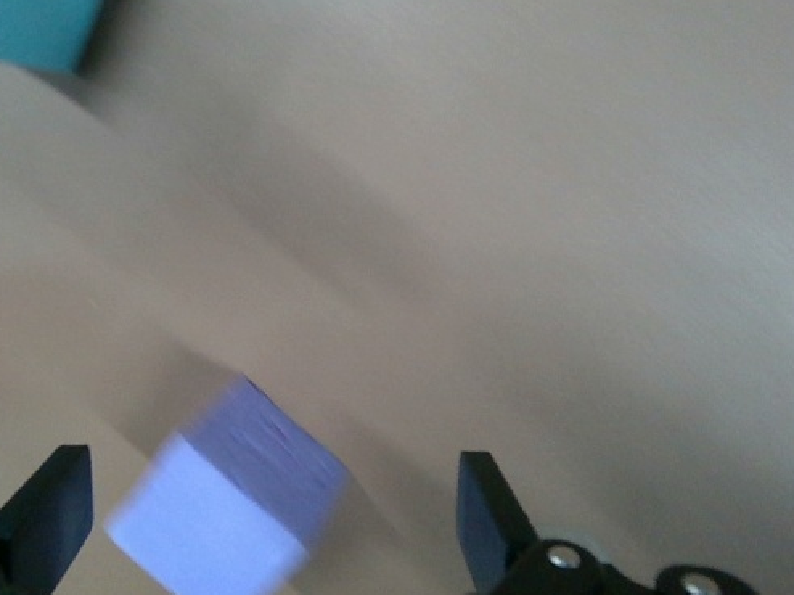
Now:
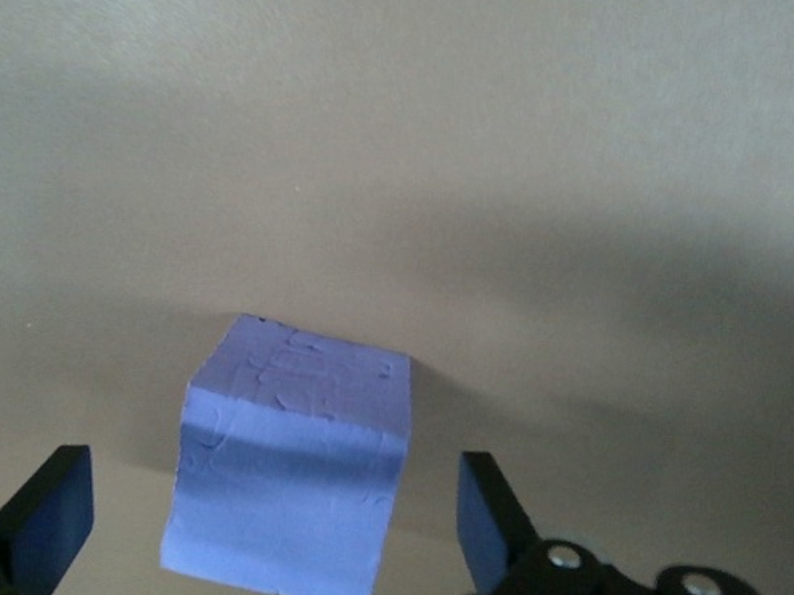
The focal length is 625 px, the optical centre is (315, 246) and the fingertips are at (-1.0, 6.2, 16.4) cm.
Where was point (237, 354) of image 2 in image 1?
[222, 416]
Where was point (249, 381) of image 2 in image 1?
[221, 447]
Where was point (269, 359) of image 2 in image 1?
[243, 430]
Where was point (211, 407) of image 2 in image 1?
[186, 457]
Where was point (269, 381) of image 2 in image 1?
[234, 453]
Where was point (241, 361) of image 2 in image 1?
[223, 424]
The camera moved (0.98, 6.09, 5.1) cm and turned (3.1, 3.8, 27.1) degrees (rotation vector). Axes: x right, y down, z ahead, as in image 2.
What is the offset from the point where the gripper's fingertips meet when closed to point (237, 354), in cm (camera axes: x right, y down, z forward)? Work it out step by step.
Same point in image 1: (222, 416)
Lens distortion: small
Corrected for the turn = (222, 416) rotated by (-3.1, -3.8, -27.1) degrees = (277, 487)
Disparity in y = 487 - 354 = 133 px
Pixels from centre = 487 - 246 = 241 px
Depth = (focal length * move down - pixels from centre * move ahead) / disparity = (625 * 6.09 - 241 * 5.1) / 133 = (3806.25 - 1229.1) / 133 = 2577.15 / 133 = 19.4 cm
Right of the camera = (x - centre x) * depth / focal length = (237 - 315) * 19.4 / 625 = -2.4 cm
Down from the camera = (y - centre y) * depth / focal length = (354 - 246) * 19.4 / 625 = 3.4 cm
From the fingertips = (right, down, depth) - fingertips = (-2.4, 3.4, 19.4) - (-1.0, 6.2, 16.4) = (-1.4, -2.8, 3.0) cm
Would closing now pinch that exact spot? no
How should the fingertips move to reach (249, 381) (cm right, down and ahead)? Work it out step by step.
Same point in image 1: (221, 447)
Lens distortion: small
Corrected for the turn = (221, 447) rotated by (-3.1, -3.8, -27.1) degrees = (291, 517)
Disparity in y = 517 - 381 = 136 px
Pixels from centre = 517 - 246 = 271 px
Depth = (focal length * move down - pixels from centre * move ahead) / disparity = (625 * 6.09 - 271 * 5.1) / 136 = (3806.25 - 1382.1) / 136 = 2424.15 / 136 = 17.8 cm
Right of the camera = (x - centre x) * depth / focal length = (249 - 315) * 17.8 / 625 = -1.9 cm
Down from the camera = (y - centre y) * depth / focal length = (381 - 246) * 17.8 / 625 = 3.8 cm
From the fingertips = (right, down, depth) - fingertips = (-1.9, 3.8, 17.8) - (-1.0, 6.2, 16.4) = (-0.9, -2.4, 1.4) cm
Would closing now pinch that exact spot? no
